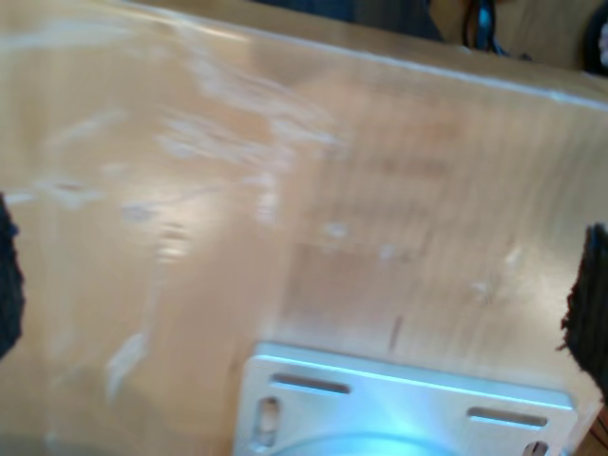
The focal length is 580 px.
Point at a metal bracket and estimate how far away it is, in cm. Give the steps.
Location: (399, 400)
Edges: (240, 399), (572, 399)
Size in pixels = 572 - 240 = 332 px
Physical size ≈ 12.9 cm
Distance from the camera = focal length · physical size / size in pixels = 580 · 12.9 / 332 = 22.5 cm
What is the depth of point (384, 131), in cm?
18.5
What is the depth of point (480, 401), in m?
0.223
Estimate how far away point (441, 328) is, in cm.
21.6
